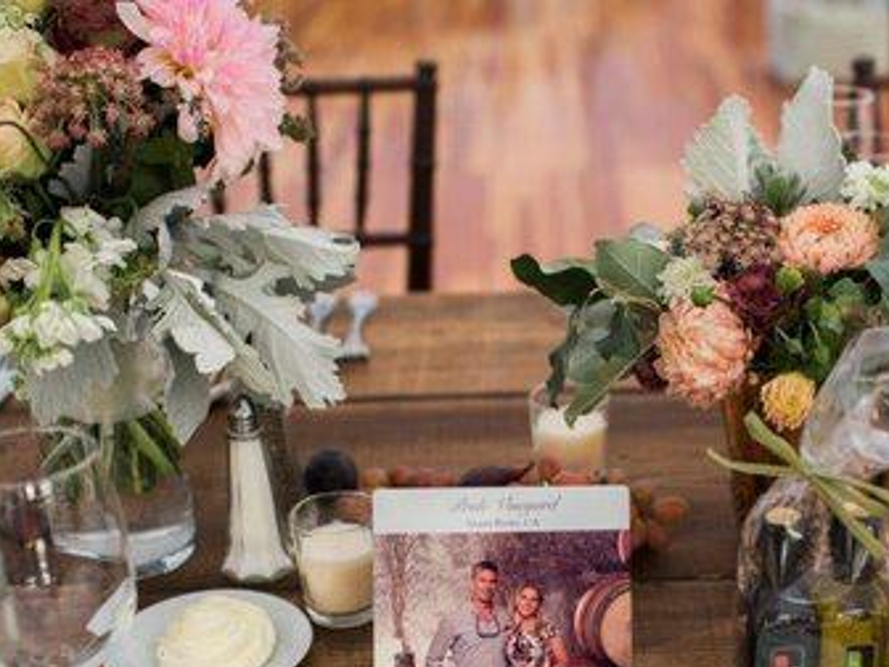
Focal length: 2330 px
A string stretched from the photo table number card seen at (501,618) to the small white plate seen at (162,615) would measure 0.204 m.
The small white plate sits 1.206 m from the camera.
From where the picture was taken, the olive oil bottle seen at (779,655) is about 1.059 m away.
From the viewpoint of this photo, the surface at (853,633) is 1.055 m away.
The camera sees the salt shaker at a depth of 1.252 m.
